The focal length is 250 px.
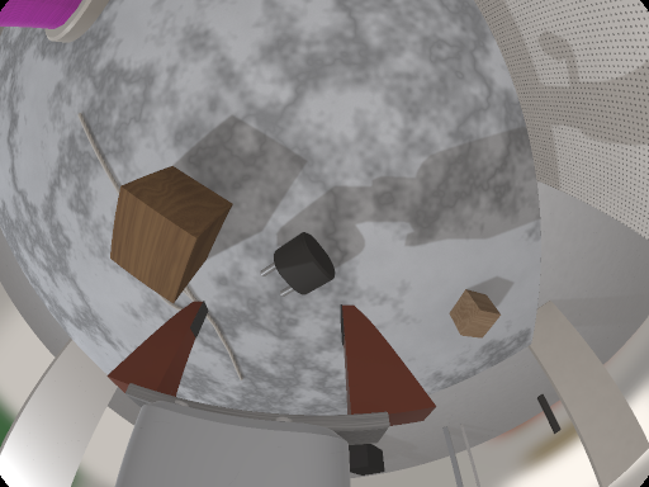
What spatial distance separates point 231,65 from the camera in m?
0.106

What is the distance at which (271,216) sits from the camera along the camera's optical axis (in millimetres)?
147

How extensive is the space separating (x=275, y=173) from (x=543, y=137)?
60.7 centimetres

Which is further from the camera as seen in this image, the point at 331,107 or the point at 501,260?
the point at 501,260

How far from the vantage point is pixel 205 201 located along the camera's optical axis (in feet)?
0.416

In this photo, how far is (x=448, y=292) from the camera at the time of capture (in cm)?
17.3

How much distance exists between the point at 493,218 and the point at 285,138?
146 millimetres

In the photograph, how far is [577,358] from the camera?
0.673m

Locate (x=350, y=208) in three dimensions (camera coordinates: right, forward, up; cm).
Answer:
(1.5, 14.5, 2.1)

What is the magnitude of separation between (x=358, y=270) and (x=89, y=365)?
1443 millimetres

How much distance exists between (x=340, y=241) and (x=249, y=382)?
0.193m

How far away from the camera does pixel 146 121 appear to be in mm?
117

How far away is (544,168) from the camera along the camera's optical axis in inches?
16.33

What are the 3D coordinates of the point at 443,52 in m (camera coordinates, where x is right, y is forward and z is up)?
(0.067, 0.100, 0.108)

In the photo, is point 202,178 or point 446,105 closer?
point 446,105

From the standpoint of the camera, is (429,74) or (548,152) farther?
(548,152)

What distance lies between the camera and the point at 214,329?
190 mm
